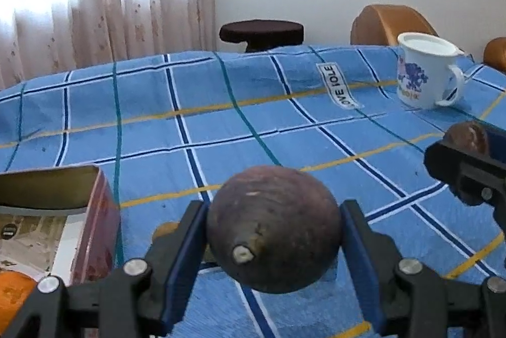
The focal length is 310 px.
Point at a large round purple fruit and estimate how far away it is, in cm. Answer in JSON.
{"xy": [275, 236], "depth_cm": 9.1}
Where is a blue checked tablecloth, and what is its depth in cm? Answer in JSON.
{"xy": [232, 112], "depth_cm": 39.3}
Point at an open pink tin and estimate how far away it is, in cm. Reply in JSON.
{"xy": [101, 218], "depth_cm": 17.9}
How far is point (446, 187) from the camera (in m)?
0.252
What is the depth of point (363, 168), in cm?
28.9
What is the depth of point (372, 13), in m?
1.476
